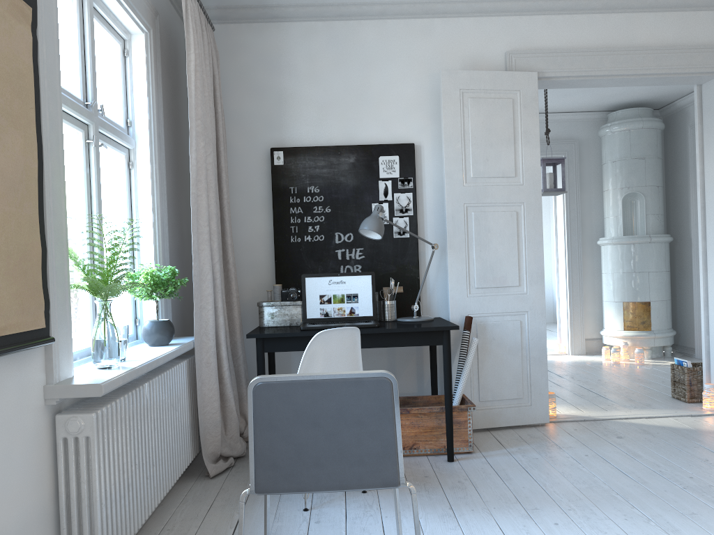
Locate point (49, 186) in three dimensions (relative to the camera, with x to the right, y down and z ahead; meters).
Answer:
(-1.01, -0.30, 2.03)

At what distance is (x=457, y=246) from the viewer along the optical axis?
3985mm

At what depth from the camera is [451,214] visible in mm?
3976

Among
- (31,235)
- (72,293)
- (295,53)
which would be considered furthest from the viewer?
(295,53)

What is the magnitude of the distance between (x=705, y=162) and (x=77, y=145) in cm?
409

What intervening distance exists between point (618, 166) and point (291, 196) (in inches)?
170

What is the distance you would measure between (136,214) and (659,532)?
279 centimetres

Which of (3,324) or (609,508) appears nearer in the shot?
(3,324)

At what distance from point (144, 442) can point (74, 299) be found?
644mm

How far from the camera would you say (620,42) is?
4.17 m

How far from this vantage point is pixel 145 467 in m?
2.49

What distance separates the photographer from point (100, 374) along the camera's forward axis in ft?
7.11

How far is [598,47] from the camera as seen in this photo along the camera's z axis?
4164 mm

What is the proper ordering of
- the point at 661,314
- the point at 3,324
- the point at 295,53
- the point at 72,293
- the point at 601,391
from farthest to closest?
1. the point at 661,314
2. the point at 601,391
3. the point at 295,53
4. the point at 72,293
5. the point at 3,324

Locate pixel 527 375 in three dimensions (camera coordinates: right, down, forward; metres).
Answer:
(1.13, 0.64, 4.08)

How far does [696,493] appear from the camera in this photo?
283cm

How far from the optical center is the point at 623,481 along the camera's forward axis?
3030mm

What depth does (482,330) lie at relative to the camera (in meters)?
4.02

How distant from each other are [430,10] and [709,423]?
3.25 metres

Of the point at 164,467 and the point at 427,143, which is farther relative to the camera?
the point at 427,143

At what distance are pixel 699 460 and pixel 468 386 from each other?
4.39 feet

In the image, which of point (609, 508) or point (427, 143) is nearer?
point (609, 508)

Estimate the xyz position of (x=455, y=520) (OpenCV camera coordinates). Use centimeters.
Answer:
(42, 103, 263)
